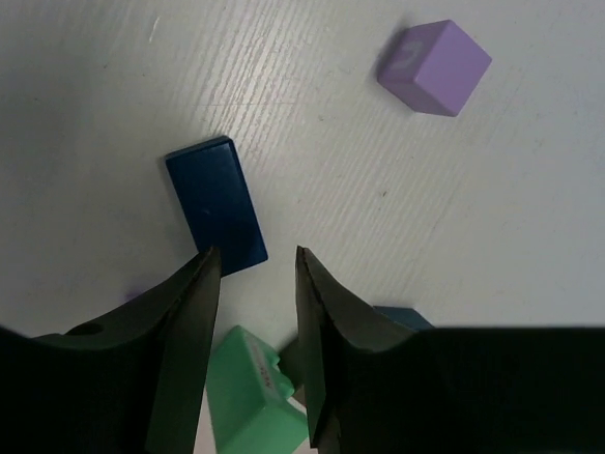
If I jog the gripper right, will it be heading away from the blue brick @ (217, 205)? Format: JSON Answer: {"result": true}
Quick check: is the green block @ (253, 391) within 3 centimeters of the fingertips on the gripper, as the crow flies? Format: JSON Answer: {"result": false}
In the wrist camera image, which vertical direction is the green block @ (253, 391) from the blue brick @ (217, 205)? Reply with down or up. Format: JSON Answer: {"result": "down"}
